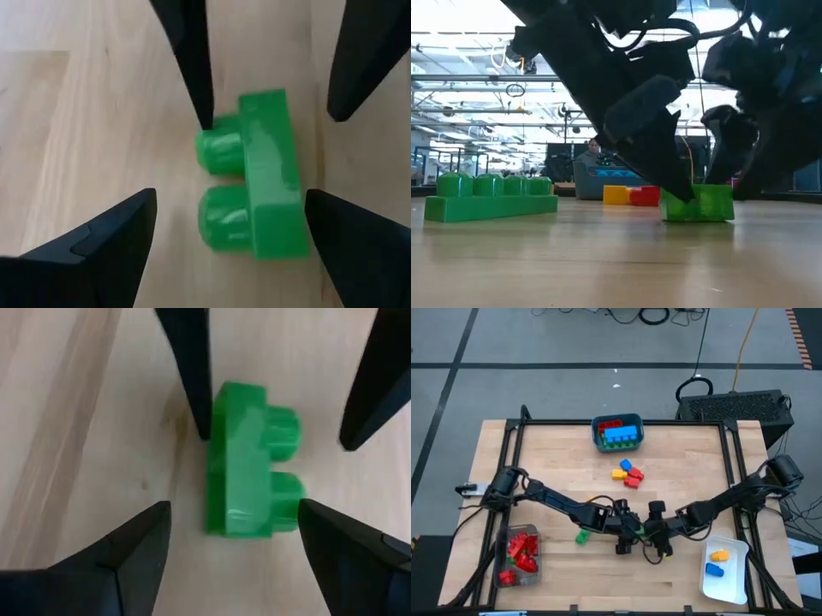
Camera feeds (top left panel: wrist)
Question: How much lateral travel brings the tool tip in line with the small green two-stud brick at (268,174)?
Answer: It comes to 12 millimeters to the right.

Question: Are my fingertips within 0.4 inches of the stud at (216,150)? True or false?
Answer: false

